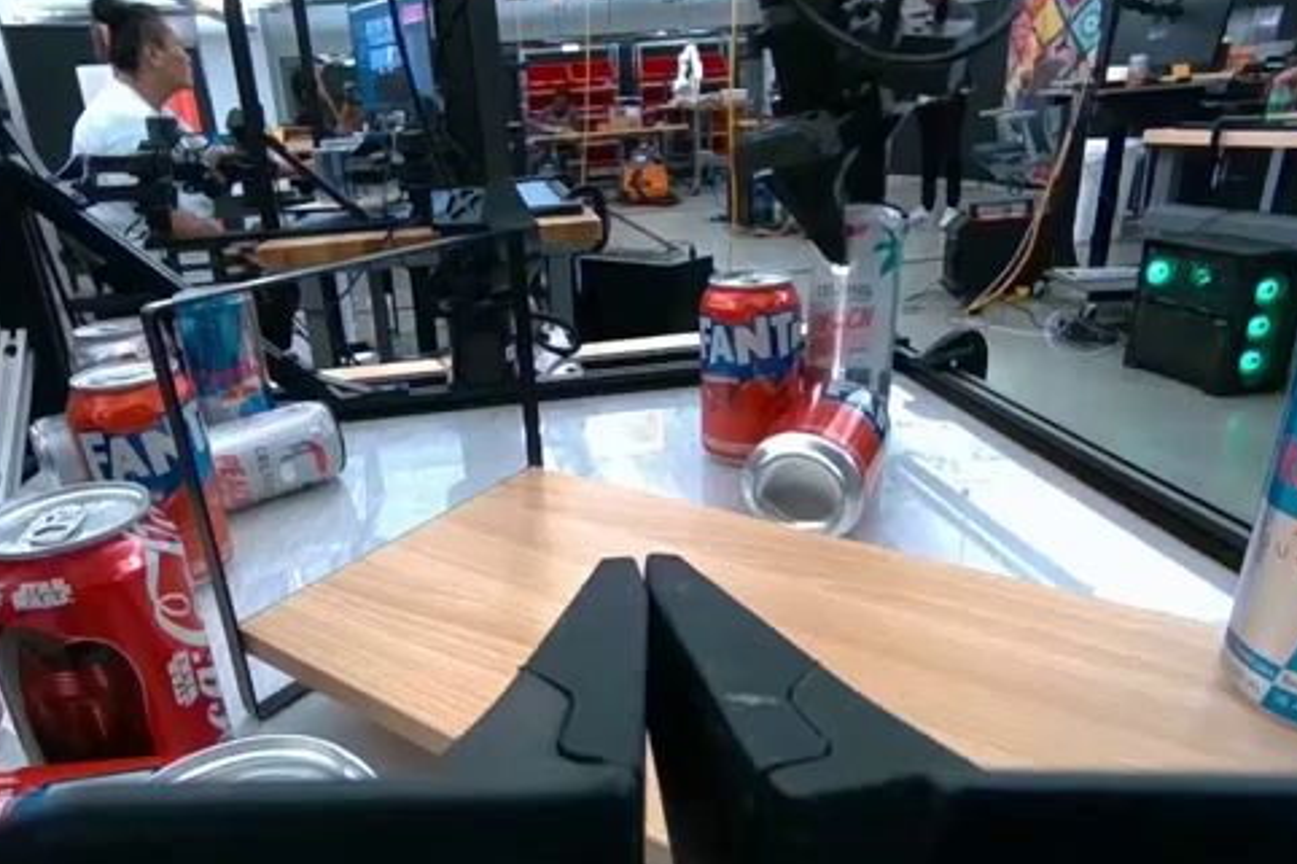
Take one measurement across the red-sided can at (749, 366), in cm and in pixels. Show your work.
True span ≈ 6.2 cm
Opposite edges: (703, 366), (797, 366)
Span in the image = 797 − 703 = 94 px
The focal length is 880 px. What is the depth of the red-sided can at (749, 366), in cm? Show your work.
Depth = focal length × true span / span in the image = 880 × 6.2 / 94 = 58.0 cm
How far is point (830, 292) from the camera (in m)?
0.56
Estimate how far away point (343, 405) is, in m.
0.79
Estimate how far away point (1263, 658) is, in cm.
26.6
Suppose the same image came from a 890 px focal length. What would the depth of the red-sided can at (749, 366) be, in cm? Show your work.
Depth = focal length × true span / span in the image = 890 × 6.2 / 94 = 58.7 cm
